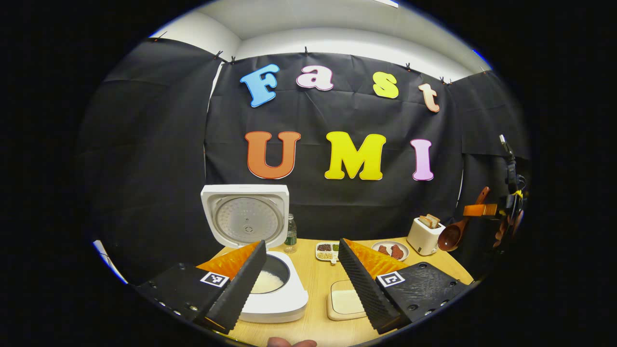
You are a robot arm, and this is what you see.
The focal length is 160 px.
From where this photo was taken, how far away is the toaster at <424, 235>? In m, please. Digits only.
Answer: 0.469
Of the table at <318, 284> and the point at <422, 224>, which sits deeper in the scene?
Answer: point at <422, 224>
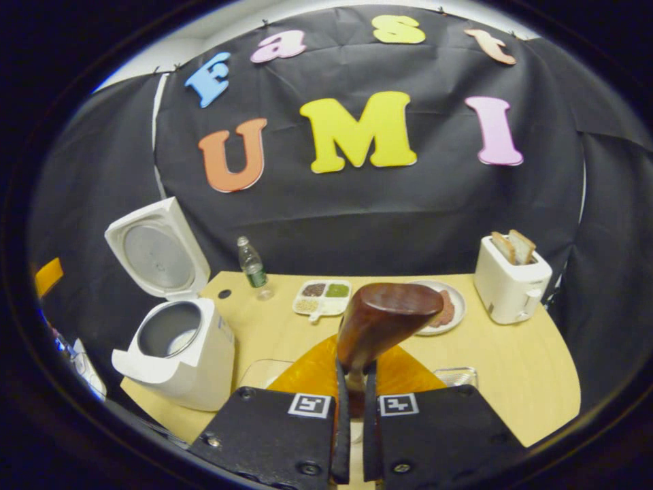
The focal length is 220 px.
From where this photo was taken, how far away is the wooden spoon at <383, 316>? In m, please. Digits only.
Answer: 0.067
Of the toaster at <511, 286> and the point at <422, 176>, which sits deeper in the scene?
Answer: point at <422, 176>
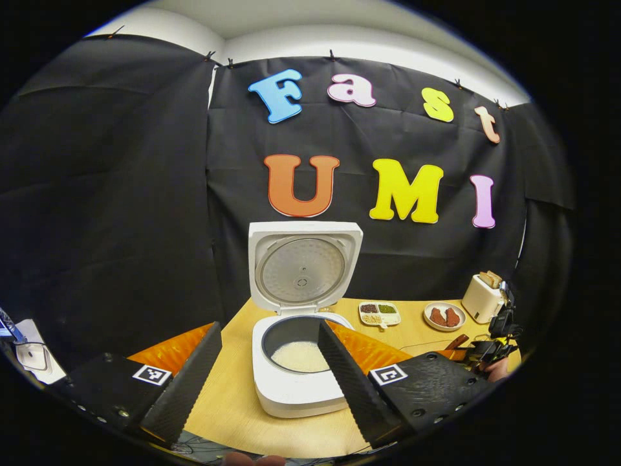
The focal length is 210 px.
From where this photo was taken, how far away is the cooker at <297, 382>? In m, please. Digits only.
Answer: 0.250
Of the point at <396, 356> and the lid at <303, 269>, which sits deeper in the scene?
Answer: lid at <303, 269>
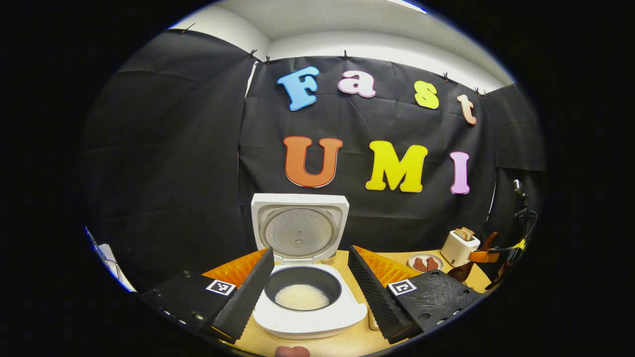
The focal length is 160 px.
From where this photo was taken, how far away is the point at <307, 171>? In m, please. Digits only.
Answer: 0.819
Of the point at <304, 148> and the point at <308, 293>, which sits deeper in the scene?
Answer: point at <304, 148>
